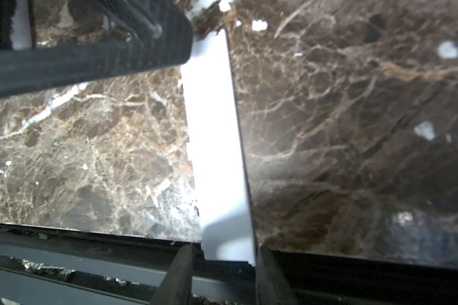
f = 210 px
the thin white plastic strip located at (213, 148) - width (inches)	1
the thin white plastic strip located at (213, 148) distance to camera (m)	0.10
